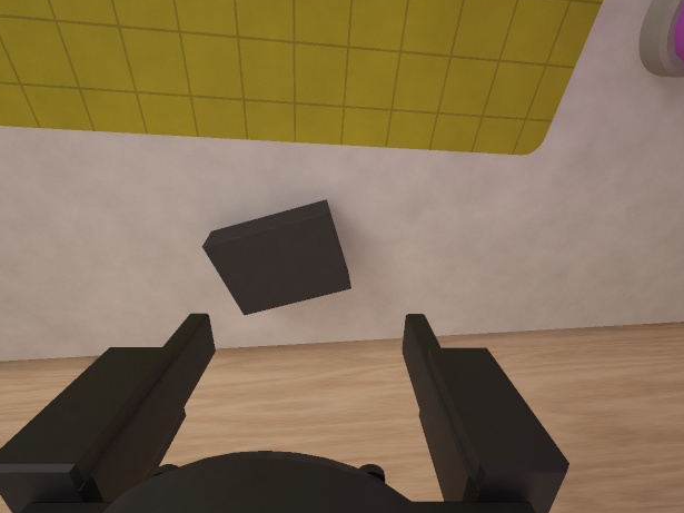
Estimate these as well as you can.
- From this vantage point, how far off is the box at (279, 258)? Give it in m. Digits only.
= 0.296
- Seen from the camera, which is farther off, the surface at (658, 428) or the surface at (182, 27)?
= surface at (658, 428)
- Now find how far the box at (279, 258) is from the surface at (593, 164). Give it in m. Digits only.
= 0.333
